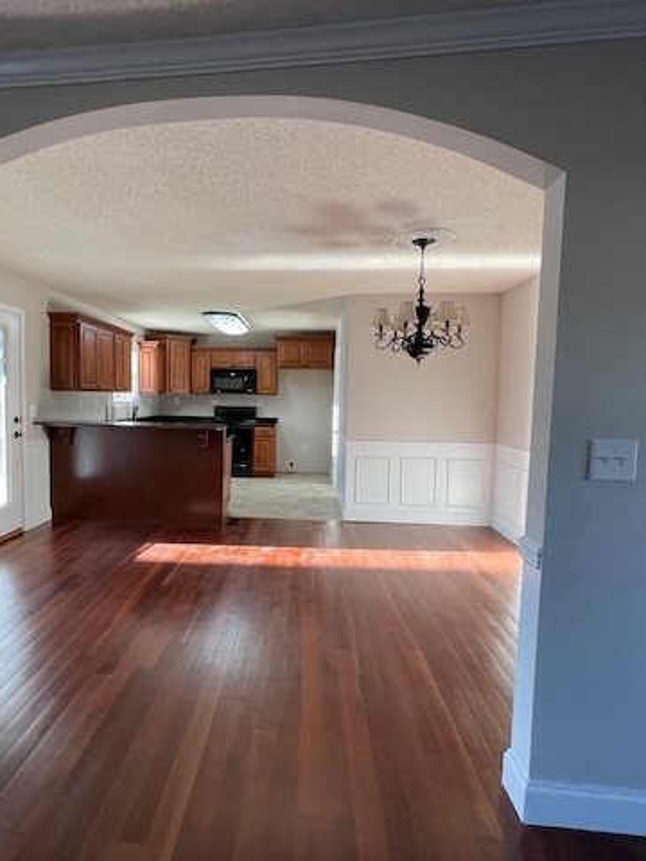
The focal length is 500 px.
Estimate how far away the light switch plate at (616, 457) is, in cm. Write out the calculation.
Opposite edges: (588, 460), (637, 460)
True size: about 14.2 cm
Size in pixels = 637 - 588 = 49 px
Distance from the camera = focal length * true size / size in pixels = 500 * 14.2 / 49 = 144.9 cm
